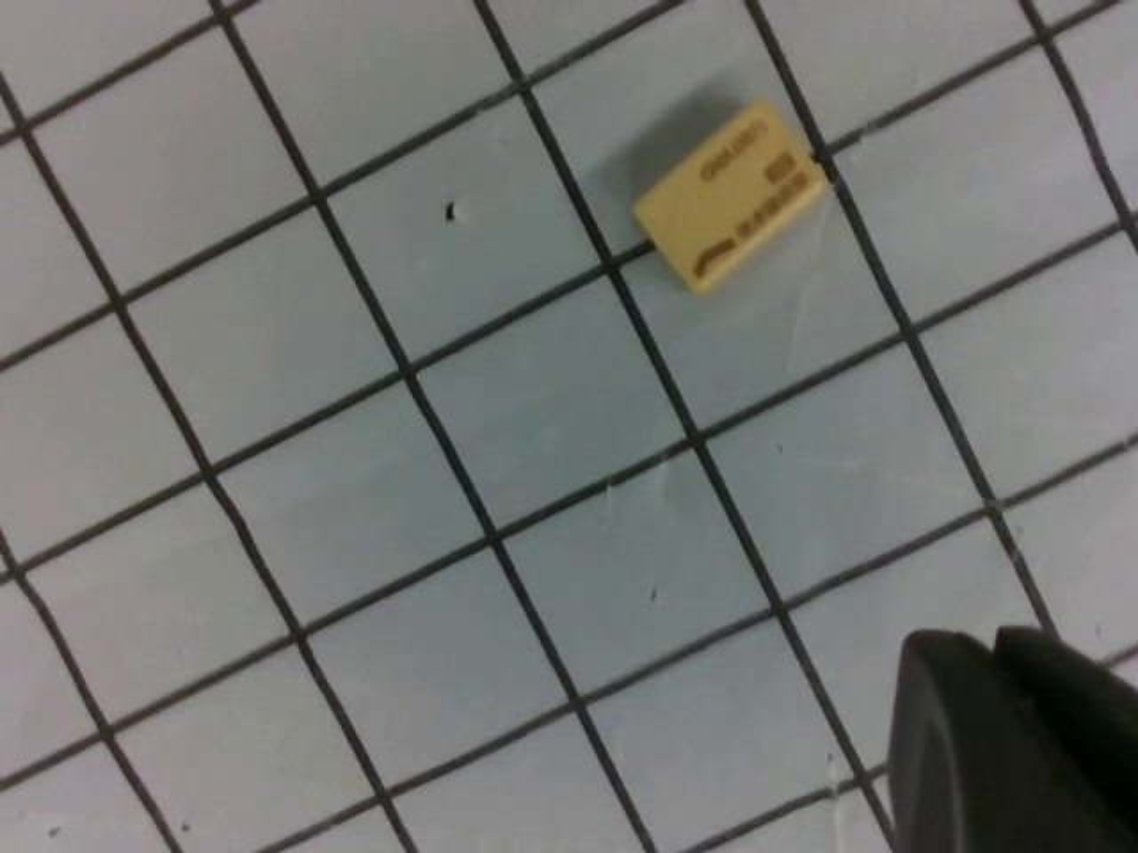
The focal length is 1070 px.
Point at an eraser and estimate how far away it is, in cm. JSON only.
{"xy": [749, 182], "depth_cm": 21.0}
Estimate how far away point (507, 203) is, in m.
0.22
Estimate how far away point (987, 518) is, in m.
0.23
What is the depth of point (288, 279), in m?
0.23
